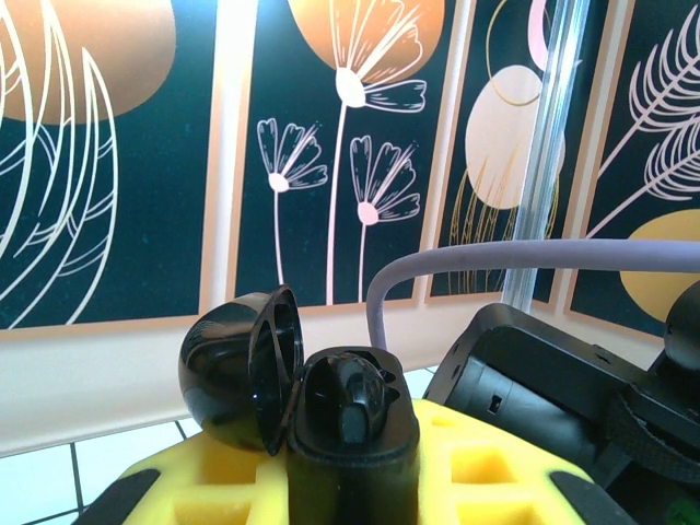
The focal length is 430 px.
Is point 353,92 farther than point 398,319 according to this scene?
No

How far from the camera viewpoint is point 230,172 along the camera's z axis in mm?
501

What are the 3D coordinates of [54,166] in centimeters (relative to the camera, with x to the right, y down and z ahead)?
(-27.7, -9.3, 40.4)

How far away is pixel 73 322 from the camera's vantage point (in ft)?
1.446

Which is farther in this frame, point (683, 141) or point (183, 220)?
point (683, 141)

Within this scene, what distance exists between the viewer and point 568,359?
152 millimetres

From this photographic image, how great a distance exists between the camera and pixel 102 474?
0.392m

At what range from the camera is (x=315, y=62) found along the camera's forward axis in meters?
0.533

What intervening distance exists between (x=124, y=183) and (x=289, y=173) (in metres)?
0.190

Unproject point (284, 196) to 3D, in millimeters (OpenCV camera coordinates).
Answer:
(-80, -87, 548)

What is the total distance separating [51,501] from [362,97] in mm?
547

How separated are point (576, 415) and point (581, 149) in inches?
29.91

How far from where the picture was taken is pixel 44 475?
382 mm

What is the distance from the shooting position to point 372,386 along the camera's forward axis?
0.224 feet

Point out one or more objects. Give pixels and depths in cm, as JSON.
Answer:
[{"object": "black charging case", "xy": [350, 438], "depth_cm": 6.2}]

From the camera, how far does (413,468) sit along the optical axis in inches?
2.41

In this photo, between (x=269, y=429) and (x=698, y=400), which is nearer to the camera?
(x=269, y=429)

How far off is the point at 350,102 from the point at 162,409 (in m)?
0.451
